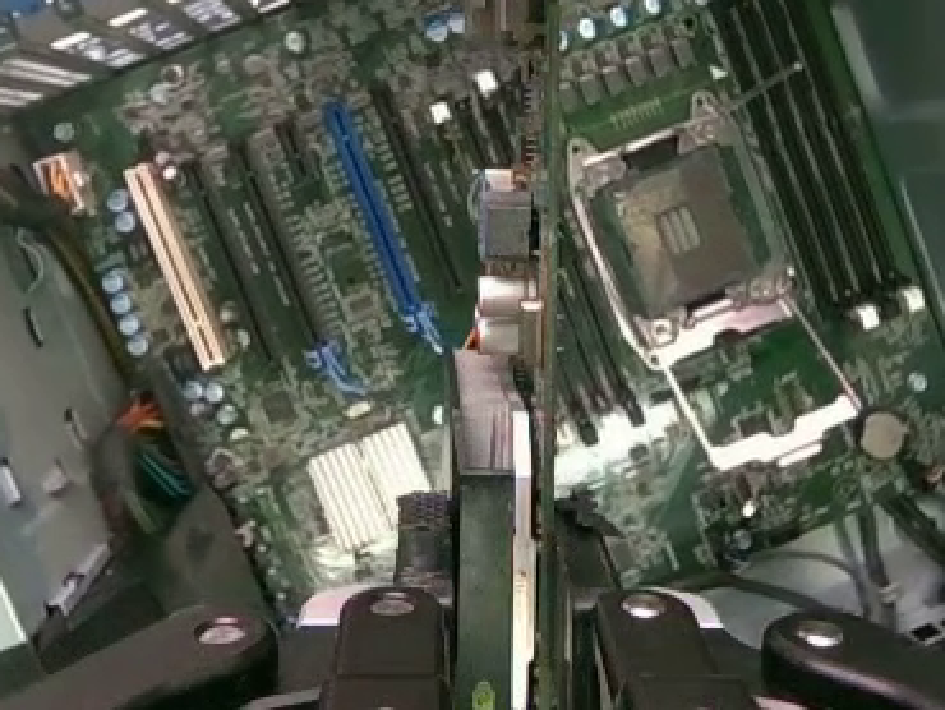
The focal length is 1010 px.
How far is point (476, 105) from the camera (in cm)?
41.2
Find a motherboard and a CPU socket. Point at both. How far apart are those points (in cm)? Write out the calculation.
Motherboard: at (277, 185), depth ≈ 41.1 cm
CPU socket: at (672, 210), depth ≈ 41.8 cm
Difference across the image ≈ 16.3 cm
Depth difference = 41.8 - 41.1 = 0.7 cm
Straight-line distance = √(difference across the image² + depth difference²) = √(16.3² + 0.7²) = 16.3 cm
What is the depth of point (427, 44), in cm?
41.1
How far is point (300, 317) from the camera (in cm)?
40.8
